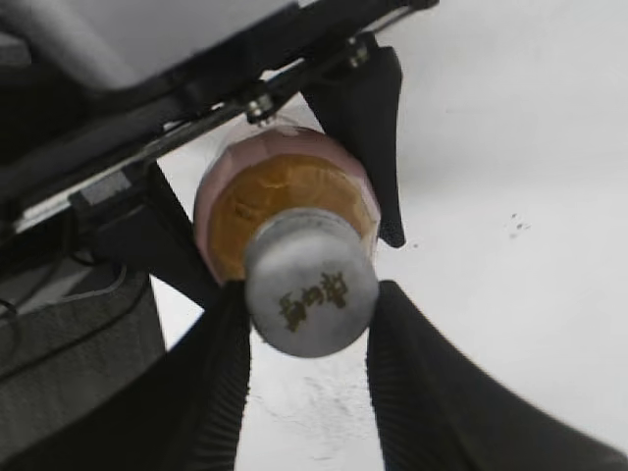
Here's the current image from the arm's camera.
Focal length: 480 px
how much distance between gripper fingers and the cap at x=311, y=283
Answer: about 27 millimeters
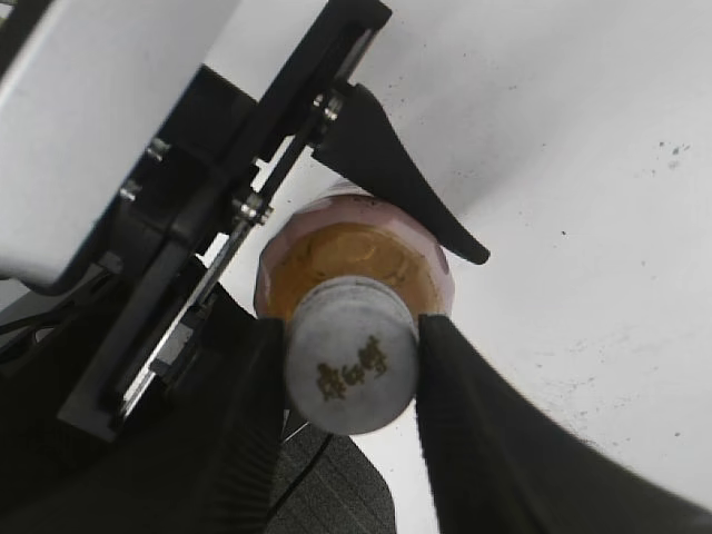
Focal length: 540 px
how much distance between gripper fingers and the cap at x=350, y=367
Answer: about 15 millimeters
